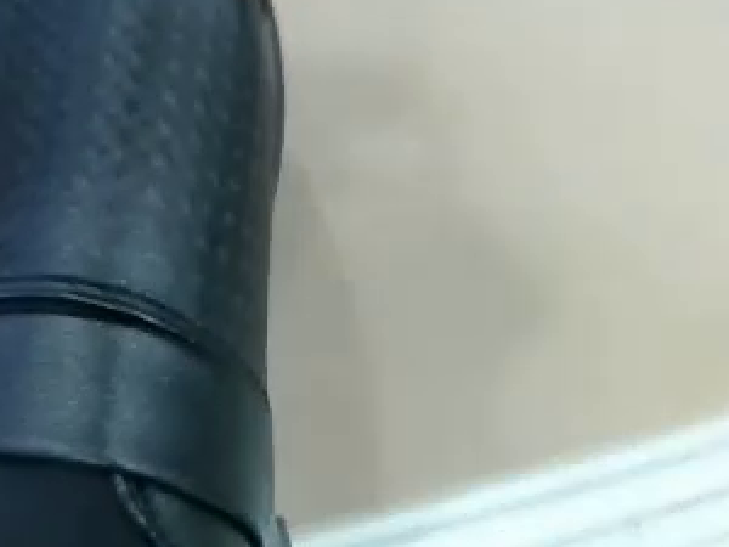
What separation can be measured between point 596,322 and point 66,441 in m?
0.237

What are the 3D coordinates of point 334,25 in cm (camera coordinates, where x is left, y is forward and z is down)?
(0.8, 28.8, -8.3)

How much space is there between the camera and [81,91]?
0.471 feet

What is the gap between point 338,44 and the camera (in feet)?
0.951

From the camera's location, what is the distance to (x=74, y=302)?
124 millimetres

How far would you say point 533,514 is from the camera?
471 mm

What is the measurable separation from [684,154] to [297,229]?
0.143 m

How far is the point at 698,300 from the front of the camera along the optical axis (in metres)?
0.318

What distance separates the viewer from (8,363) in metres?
0.118

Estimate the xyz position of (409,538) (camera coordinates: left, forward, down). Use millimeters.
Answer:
(-27, 467, 143)

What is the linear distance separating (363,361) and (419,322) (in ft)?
0.078

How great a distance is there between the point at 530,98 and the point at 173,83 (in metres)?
0.179

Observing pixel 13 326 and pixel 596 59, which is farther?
pixel 596 59

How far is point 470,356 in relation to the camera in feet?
1.021

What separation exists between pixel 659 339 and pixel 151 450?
0.245 metres

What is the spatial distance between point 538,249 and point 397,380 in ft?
0.223

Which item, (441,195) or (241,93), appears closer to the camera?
(241,93)

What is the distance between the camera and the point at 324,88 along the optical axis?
29.1cm

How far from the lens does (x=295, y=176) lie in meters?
0.295

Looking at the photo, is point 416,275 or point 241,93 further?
point 416,275

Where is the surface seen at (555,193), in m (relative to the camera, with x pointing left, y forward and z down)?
(-0.067, 0.306, -0.029)

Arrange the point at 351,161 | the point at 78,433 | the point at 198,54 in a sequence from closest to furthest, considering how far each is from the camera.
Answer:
1. the point at 78,433
2. the point at 198,54
3. the point at 351,161

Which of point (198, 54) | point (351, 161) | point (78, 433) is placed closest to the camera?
point (78, 433)
